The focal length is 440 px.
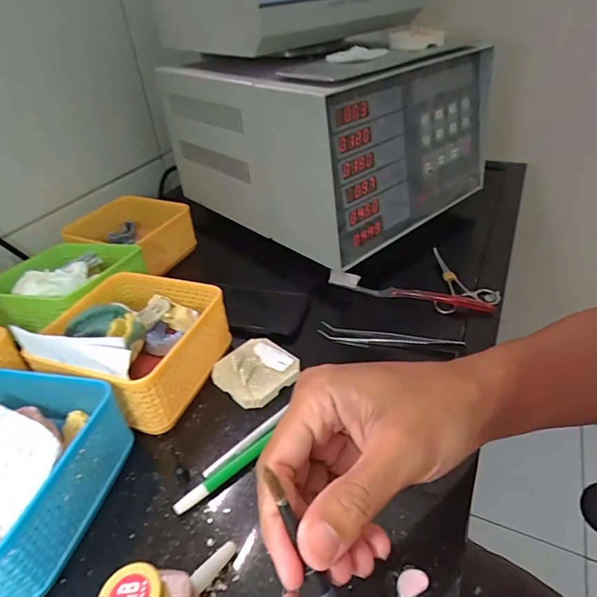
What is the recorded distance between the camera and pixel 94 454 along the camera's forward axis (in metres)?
0.303

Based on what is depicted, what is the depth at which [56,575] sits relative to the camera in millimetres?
272

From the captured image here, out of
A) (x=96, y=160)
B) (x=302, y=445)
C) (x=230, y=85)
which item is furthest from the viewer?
(x=96, y=160)

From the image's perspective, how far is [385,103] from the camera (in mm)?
480

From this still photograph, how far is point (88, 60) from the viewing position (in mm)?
719

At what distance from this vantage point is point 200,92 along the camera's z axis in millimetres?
566

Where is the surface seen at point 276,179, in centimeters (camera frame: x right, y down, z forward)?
(-2.6, -14.2, 52.3)

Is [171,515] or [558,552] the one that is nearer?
[171,515]

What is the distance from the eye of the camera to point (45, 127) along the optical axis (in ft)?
2.551

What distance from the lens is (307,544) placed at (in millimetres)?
162

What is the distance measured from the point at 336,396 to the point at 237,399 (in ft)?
0.658

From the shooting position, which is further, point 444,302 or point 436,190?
point 436,190

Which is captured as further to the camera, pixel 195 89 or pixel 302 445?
pixel 195 89

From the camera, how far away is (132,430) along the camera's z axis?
355 millimetres

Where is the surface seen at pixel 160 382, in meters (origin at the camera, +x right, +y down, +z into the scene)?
(-0.107, 0.065, 0.339)

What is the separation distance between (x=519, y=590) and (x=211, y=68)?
70.1cm

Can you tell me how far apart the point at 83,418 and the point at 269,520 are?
236 mm

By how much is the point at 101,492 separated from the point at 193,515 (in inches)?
2.77

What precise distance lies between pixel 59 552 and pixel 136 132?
721 millimetres

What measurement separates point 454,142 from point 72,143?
66.5cm

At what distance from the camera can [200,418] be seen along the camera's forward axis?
37.0 cm

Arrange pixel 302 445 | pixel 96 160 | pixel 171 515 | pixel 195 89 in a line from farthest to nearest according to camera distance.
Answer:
pixel 96 160
pixel 195 89
pixel 171 515
pixel 302 445

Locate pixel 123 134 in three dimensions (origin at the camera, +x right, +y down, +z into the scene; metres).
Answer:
(-0.321, -0.302, 0.804)
